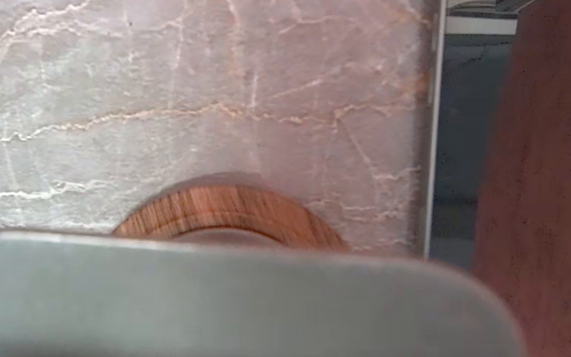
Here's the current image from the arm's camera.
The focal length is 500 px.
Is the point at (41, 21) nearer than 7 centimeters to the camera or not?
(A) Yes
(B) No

B

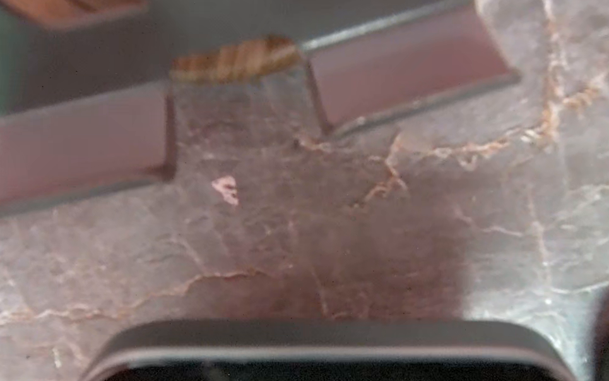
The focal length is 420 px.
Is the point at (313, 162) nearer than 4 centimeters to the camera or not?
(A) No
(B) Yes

A

